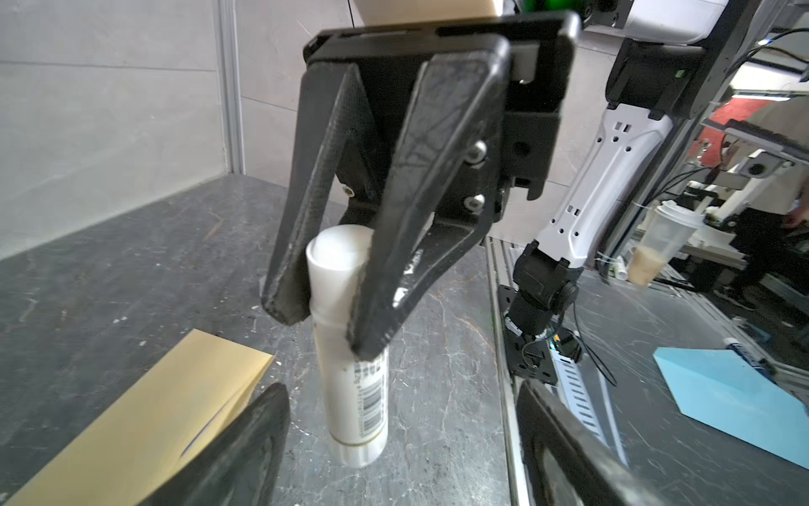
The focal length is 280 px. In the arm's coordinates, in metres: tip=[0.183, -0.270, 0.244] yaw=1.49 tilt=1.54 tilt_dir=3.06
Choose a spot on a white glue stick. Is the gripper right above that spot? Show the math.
White glue stick: at (354, 394)
Going straight down, the gripper lands: below the image
Gap right in the image ≈ -0.016 m
Gap up in the image ≈ 0.001 m
Image right, in the arm's axes = (cos(yaw), sin(yaw)) = (cos(1.49), sin(1.49)) = (0.081, 0.997)
Image up, in the arm's axes = (-sin(yaw), cos(yaw)) = (-0.997, 0.081)
Move = gap right · image right + gap up · image up = -0.016 · (0.081, 0.997) + 0.001 · (-0.997, 0.081) = (-0.002, -0.016) m
Goal = tip + move = (0.183, -0.270) + (-0.002, -0.016) = (0.181, -0.286) m
Length of the move = √((-0.002)² + (-0.016)²) = 0.016 m
Lined up (within 0.02 m)? 0.016 < 0.02, so yes
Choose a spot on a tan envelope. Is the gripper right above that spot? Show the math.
Tan envelope: at (144, 416)
Going straight down, the gripper lands: below the image
Gap right in the image ≈ -0.220 m
Gap up in the image ≈ 0.110 m
Image right, in the arm's axes = (cos(yaw), sin(yaw)) = (cos(1.49), sin(1.49)) = (0.081, 0.997)
Image up, in the arm's axes = (-sin(yaw), cos(yaw)) = (-0.997, 0.081)
Move = gap right · image right + gap up · image up = -0.220 · (0.081, 0.997) + 0.110 · (-0.997, 0.081) = (-0.127, -0.210) m
Goal = tip + move = (0.183, -0.270) + (-0.127, -0.210) = (0.056, -0.480) m
Length of the move = √((-0.127)² + (-0.210)²) = 0.245 m
Lined up (within 0.02 m)? 0.245 ≥ 0.02, so no
